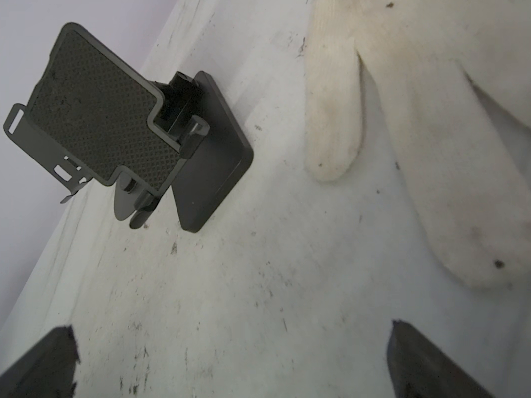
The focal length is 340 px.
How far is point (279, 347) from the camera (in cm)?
14.8
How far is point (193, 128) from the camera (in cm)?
18.8
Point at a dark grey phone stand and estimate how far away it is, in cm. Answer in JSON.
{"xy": [118, 129], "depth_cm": 19.5}
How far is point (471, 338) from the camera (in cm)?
9.9
